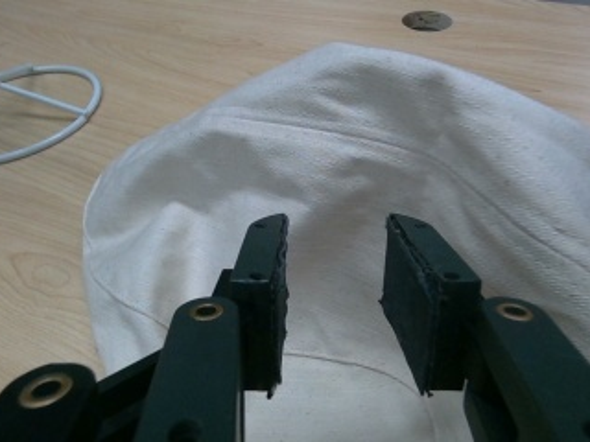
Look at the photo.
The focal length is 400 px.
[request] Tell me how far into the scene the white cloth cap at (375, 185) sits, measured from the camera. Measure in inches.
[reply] Close to 5.1 inches.
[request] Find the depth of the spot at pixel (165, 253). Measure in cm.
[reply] 17.8 centimeters from the camera.
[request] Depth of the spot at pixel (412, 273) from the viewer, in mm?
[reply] Estimated at 83 millimeters.
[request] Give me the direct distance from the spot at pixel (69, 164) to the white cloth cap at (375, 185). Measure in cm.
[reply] Straight line: 24.4 centimeters.
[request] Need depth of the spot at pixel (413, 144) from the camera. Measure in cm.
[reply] The depth is 13.3 centimeters.
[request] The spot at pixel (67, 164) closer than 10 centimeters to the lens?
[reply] no
